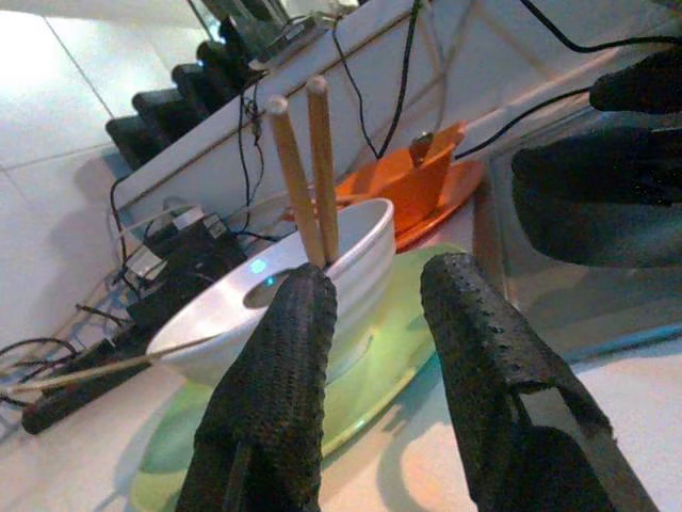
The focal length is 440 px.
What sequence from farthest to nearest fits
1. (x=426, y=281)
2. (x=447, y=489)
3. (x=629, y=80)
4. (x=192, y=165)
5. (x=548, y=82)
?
1. (x=192, y=165)
2. (x=548, y=82)
3. (x=629, y=80)
4. (x=447, y=489)
5. (x=426, y=281)

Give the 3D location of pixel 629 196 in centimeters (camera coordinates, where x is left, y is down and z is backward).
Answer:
(-10.6, -2.1, -15.7)

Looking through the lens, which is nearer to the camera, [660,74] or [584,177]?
[584,177]

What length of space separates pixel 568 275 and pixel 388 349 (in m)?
0.102

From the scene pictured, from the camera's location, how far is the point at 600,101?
230 mm

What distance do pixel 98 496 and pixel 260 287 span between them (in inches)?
6.83

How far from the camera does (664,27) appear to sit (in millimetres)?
475

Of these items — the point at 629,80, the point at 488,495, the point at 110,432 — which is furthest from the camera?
the point at 110,432

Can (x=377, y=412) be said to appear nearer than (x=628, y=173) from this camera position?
No

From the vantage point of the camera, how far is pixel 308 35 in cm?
55.8

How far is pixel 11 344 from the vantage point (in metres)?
0.611

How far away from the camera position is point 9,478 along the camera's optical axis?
1.375ft

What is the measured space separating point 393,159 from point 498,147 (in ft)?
0.441

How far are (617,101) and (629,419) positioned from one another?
0.559 ft

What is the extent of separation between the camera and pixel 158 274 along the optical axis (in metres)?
0.664

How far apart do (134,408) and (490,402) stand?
43.0 cm

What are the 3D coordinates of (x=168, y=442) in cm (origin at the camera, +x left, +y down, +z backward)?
(10.9, 11.7, -26.3)

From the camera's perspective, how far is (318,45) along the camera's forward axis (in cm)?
58.0

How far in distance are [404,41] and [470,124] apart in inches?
5.56

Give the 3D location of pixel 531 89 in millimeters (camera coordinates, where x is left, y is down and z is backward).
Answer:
(-244, -216, -552)

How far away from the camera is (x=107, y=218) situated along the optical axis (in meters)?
0.812

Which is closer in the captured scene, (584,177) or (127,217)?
(584,177)

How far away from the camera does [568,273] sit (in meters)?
0.223
